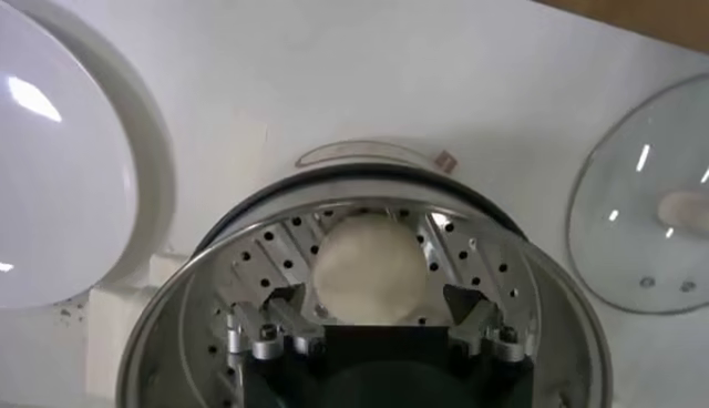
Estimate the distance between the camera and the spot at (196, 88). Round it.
The distance from the camera to the spot at (196, 88) is 36 centimeters.
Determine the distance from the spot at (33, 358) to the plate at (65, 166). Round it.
Measured in 3D, the distance from the spot at (33, 358) to the plate at (65, 166) is 26 centimeters.
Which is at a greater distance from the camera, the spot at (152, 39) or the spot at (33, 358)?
From the camera's viewpoint, the farther of the spot at (152, 39) and the spot at (33, 358) is the spot at (33, 358).
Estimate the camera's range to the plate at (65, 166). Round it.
From where the picture was taken, the plate at (65, 166) is about 37 centimeters away.
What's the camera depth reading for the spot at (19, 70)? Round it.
The distance from the camera to the spot at (19, 70) is 34 centimeters.
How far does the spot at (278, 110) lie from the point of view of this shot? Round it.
The z-distance from the camera to the spot at (278, 110) is 37 centimeters.
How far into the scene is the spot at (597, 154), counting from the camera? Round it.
From where the picture was taken, the spot at (597, 154) is about 39 centimeters away.
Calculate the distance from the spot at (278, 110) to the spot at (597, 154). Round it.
The actual distance between the spot at (278, 110) and the spot at (597, 154) is close to 34 centimeters.
